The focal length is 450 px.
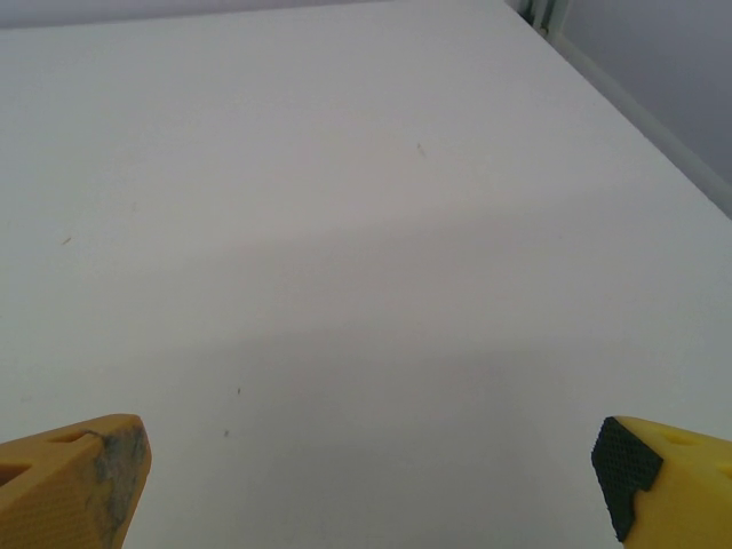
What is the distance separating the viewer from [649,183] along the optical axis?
270 millimetres

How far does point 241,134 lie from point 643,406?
0.265m

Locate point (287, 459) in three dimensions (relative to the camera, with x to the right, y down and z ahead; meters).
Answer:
(-0.030, 0.068, 0.164)

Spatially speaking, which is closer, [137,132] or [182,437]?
[182,437]

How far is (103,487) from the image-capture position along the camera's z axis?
0.267ft

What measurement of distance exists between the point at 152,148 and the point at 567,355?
10.34 inches

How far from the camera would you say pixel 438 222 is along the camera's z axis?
0.797 ft

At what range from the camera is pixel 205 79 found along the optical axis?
330 mm

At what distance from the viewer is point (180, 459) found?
0.533 ft

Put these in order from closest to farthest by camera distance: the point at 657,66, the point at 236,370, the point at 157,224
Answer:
the point at 236,370
the point at 157,224
the point at 657,66

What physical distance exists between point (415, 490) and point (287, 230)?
0.140 metres

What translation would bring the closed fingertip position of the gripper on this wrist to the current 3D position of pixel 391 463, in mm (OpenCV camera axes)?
(8, 34, 70)

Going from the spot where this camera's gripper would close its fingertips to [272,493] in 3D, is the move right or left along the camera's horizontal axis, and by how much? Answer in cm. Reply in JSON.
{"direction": "left", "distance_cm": 3.5}

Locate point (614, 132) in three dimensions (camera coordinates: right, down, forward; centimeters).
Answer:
(16.9, -9.7, 30.4)

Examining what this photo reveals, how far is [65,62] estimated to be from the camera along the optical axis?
34.0 cm

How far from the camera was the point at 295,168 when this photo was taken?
0.881 ft

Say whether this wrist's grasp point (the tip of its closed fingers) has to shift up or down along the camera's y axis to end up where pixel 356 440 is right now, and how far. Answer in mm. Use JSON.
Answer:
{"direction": "down", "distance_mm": 28}

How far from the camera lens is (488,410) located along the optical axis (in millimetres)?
178

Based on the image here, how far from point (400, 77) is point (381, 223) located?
159 mm

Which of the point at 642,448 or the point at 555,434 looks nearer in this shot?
the point at 642,448

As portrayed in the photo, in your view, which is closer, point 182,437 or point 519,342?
point 182,437

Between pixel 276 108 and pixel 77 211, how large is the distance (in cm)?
14.2

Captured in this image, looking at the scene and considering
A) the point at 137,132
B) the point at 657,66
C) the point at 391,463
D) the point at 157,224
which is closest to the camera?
the point at 391,463

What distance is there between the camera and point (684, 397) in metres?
0.183

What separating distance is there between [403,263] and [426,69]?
201 millimetres

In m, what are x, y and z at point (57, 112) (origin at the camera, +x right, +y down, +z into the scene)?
(-0.209, -0.108, 0.297)

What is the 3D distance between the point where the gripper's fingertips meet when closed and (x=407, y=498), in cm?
7.8
